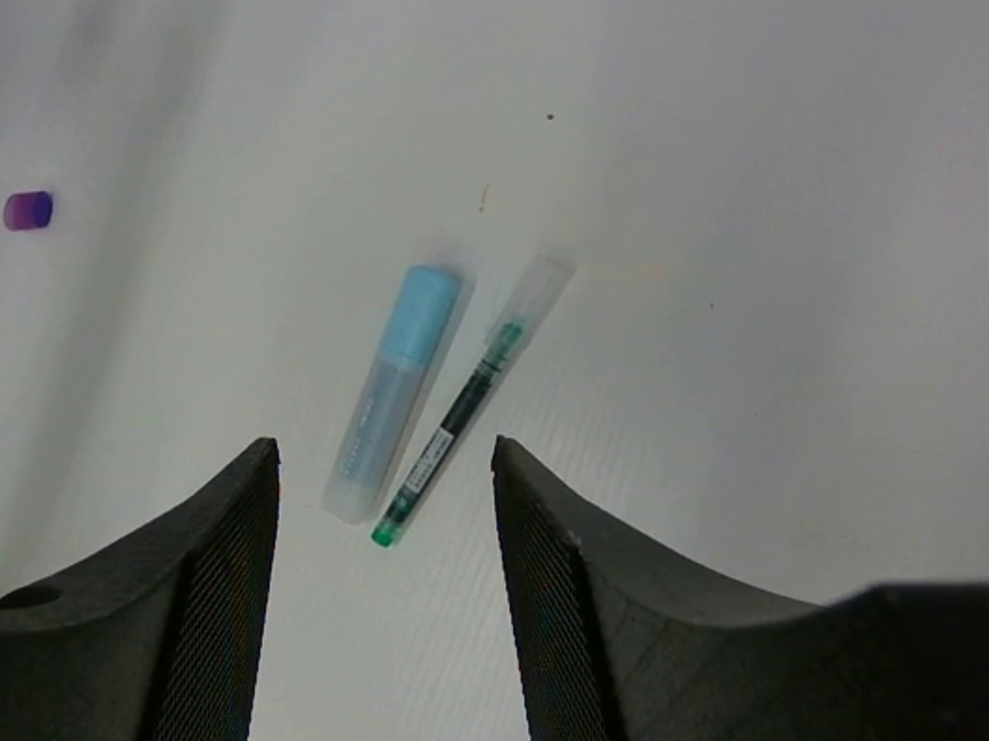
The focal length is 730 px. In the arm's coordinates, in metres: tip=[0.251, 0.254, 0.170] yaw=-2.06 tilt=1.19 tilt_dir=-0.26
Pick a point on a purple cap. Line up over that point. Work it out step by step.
Purple cap: at (29, 208)
Where the gripper would land: (593, 500)
Offset right in the image ≈ -0.355 m
Offset up in the image ≈ 0.205 m
Image right, in the arm's axes = (cos(yaw), sin(yaw)) = (cos(-2.06), sin(-2.06)) = (-0.470, -0.883)
Image up, in the arm's axes = (-sin(yaw), cos(yaw)) = (0.883, -0.470)
Move = offset right × image right + offset up × image up = -0.355 × (-0.470, -0.883) + 0.205 × (0.883, -0.470) = (0.348, 0.217) m
Target = tip + move = (0.251, 0.254) + (0.348, 0.217) = (0.599, 0.471) m
Distance to move = √(0.348² + 0.217²) = 0.410 m
Lined up before the move (within 0.02 m)? 0.410 ≥ 0.02, so no
